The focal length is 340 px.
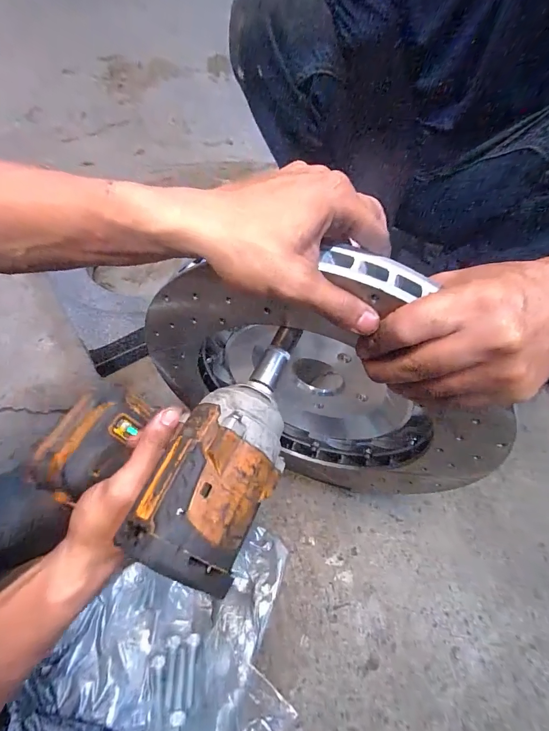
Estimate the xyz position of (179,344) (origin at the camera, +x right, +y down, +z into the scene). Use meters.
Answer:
(-0.098, -0.021, 0.356)

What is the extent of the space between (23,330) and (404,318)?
27.86 inches

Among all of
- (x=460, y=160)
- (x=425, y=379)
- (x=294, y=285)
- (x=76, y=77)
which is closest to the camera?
(x=294, y=285)

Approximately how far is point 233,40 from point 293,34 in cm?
8.5

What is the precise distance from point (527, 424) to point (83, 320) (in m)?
0.758

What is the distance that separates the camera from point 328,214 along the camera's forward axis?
0.198 metres

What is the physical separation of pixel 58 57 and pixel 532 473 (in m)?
2.150

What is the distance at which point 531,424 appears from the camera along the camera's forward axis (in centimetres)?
55.5

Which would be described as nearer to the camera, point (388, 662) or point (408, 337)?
point (408, 337)

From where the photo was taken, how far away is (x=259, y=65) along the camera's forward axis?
48.1 centimetres

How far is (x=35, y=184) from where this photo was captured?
220 millimetres

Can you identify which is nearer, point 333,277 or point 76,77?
point 333,277

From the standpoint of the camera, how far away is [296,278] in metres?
0.199

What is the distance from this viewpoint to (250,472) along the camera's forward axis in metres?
0.200

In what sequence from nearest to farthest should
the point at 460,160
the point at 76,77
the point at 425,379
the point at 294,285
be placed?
the point at 294,285
the point at 425,379
the point at 460,160
the point at 76,77

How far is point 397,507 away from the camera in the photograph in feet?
1.632

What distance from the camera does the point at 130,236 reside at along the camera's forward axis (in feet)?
0.700

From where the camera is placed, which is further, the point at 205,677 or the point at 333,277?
the point at 205,677

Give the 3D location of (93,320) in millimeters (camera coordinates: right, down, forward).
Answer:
(-308, -77, 584)

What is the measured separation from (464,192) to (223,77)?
1374 mm

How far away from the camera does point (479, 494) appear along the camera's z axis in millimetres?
512

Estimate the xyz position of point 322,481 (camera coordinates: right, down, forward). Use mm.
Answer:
(71, 173, 509)

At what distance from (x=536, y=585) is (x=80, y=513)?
1.806ft
